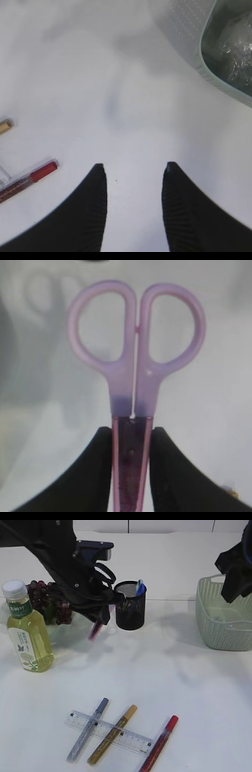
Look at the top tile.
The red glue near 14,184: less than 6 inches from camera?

no

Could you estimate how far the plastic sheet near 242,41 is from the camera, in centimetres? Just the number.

28.3

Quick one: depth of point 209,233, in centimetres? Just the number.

6.7

